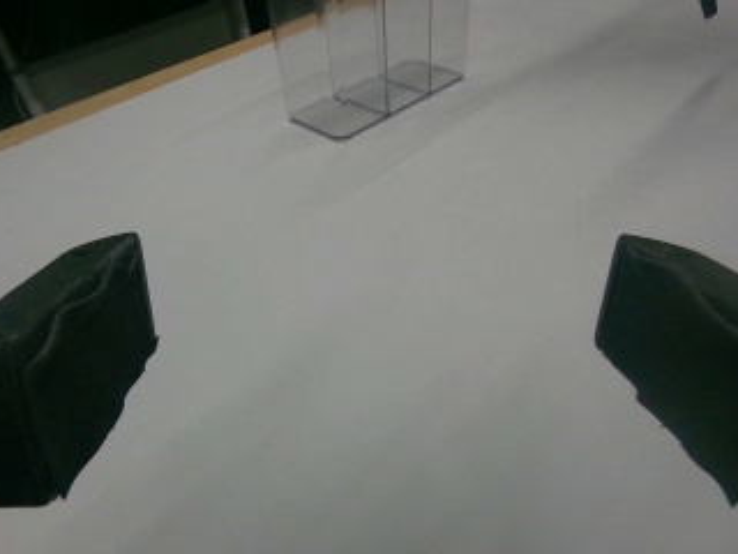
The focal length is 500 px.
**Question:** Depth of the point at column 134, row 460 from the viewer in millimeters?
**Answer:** 169

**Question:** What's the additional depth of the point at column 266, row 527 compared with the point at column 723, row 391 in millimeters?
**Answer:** 79

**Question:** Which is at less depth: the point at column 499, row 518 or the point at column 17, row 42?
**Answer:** point at column 499, row 518

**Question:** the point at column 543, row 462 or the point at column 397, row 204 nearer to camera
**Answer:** point at column 543, row 462

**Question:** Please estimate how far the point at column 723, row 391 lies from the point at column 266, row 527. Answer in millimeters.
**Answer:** 128

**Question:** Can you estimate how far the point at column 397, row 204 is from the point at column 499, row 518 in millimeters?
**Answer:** 164

